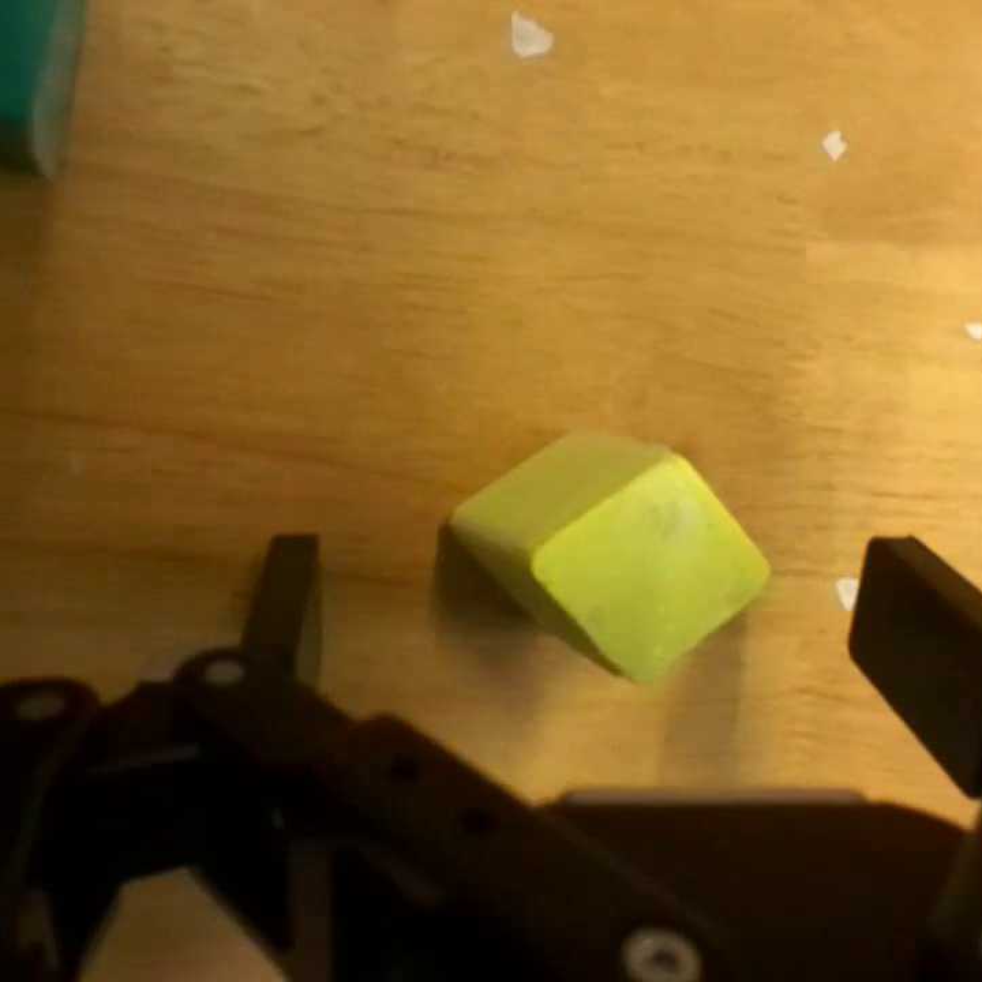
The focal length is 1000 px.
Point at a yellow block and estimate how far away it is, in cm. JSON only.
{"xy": [618, 559], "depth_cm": 13.9}
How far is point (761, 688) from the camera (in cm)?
18.3
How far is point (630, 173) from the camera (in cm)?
16.1
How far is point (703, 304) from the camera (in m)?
0.168
